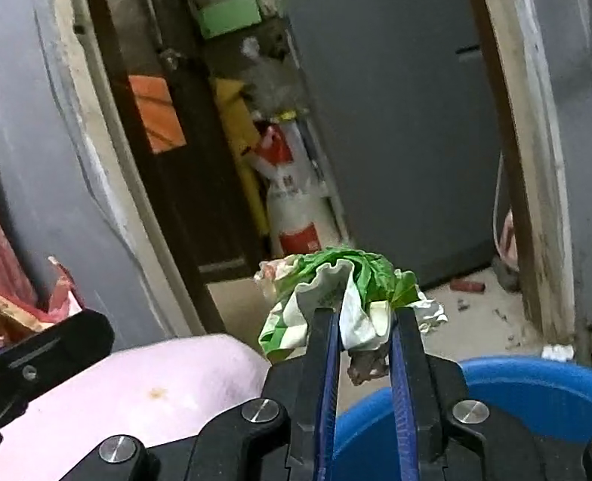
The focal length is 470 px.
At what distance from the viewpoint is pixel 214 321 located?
95.9 centimetres

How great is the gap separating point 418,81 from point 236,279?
1023mm

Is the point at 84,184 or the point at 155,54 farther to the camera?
the point at 155,54

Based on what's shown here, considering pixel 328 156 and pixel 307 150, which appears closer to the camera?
pixel 328 156

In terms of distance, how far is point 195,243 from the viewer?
1.674 m

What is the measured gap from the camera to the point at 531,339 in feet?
2.998

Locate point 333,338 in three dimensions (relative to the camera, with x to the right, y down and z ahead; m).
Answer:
(0.008, 0.023, 0.106)

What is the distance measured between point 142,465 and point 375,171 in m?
1.069

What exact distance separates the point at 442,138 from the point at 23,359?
3.535 ft

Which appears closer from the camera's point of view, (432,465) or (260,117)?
(432,465)

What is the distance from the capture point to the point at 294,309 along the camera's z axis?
125 millimetres

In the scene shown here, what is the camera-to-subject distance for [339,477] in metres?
0.336

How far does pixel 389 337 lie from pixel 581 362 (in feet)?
2.902

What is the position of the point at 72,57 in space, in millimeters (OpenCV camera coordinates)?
(-382, -293, 670)

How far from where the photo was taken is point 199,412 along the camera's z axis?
288 mm

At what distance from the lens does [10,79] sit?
0.675 meters

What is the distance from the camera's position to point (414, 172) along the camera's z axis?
3.599 ft
